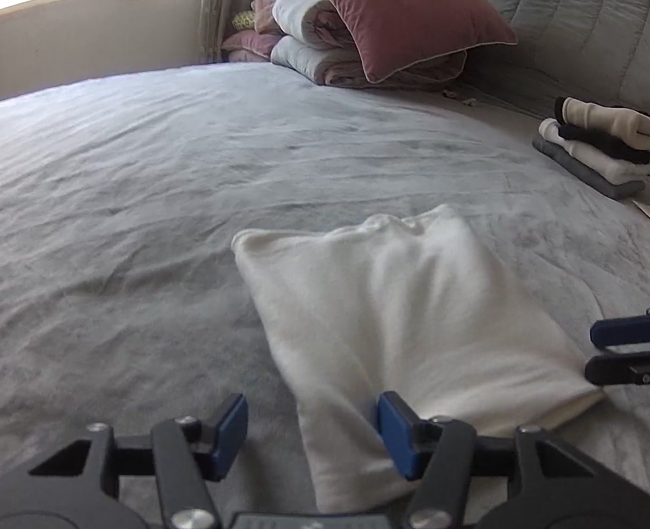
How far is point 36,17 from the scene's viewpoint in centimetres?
151.9

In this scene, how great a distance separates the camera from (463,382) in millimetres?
171

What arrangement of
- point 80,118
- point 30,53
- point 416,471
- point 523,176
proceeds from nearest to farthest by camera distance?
point 416,471 < point 523,176 < point 80,118 < point 30,53

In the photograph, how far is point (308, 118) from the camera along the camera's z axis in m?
0.64

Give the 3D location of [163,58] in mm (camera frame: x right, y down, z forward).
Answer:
(-923, -1233, 2030)

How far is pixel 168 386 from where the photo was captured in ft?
0.55

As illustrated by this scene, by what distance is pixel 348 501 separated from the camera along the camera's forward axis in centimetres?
12.0

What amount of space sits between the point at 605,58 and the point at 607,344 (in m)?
0.93

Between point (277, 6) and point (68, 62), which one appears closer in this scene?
point (277, 6)

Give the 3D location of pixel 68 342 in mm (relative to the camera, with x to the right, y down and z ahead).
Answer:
(-136, 38, 181)

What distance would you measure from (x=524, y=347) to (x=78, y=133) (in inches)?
25.74

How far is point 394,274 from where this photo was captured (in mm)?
220

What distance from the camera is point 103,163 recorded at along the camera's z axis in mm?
412

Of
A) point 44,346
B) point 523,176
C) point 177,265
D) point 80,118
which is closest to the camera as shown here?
point 44,346

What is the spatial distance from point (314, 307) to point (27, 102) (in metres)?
1.25

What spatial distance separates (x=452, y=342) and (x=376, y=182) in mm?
256

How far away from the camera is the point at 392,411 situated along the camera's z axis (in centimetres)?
12.3

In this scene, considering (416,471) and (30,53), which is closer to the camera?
(416,471)

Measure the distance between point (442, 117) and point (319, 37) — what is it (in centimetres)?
45.7

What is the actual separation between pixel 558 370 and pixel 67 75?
2525mm

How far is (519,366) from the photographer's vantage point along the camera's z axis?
179mm

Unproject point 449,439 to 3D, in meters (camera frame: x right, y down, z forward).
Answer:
(0.031, 0.041, 0.088)

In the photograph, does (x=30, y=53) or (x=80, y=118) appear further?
(x=30, y=53)
